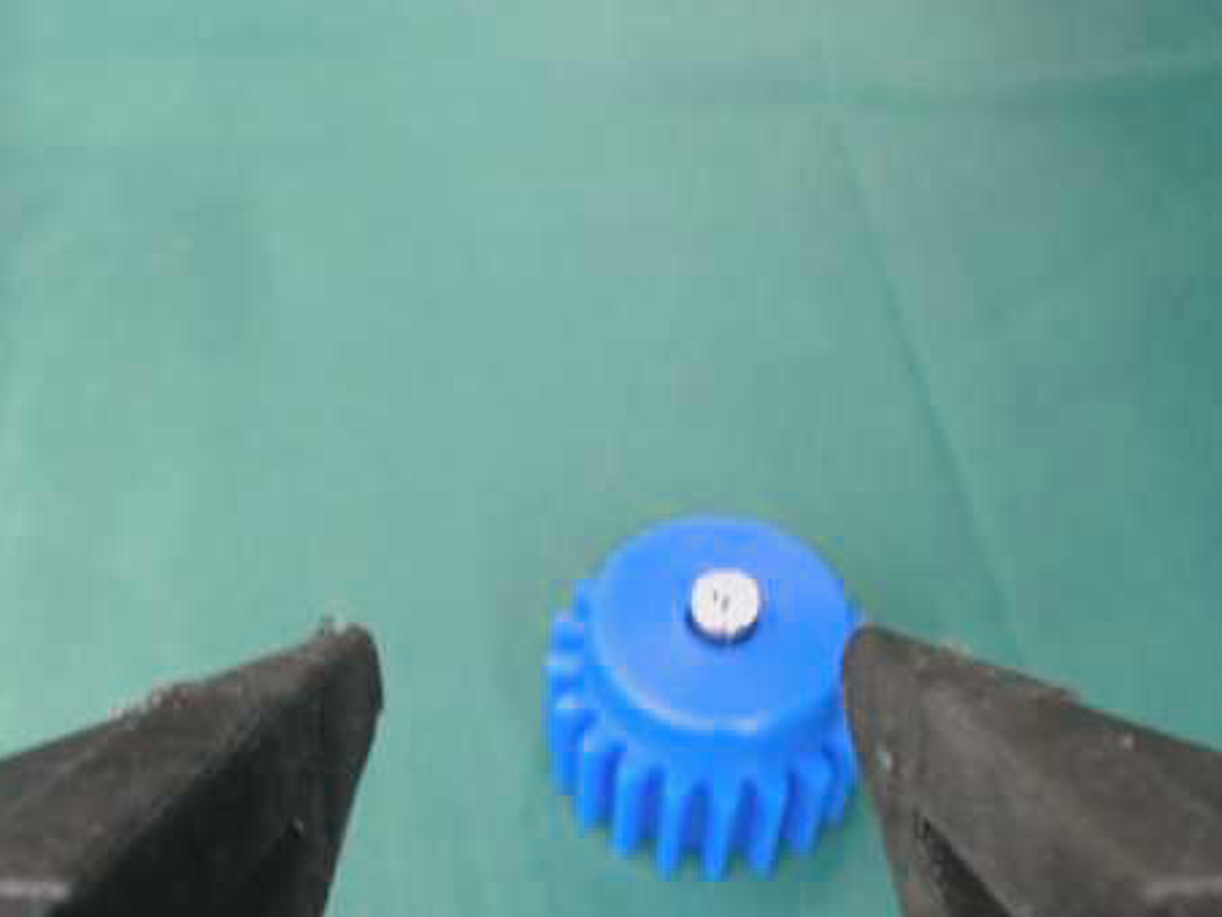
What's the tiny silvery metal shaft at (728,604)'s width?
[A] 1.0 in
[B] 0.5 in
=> B
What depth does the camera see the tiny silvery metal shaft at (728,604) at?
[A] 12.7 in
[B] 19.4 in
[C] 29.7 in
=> A
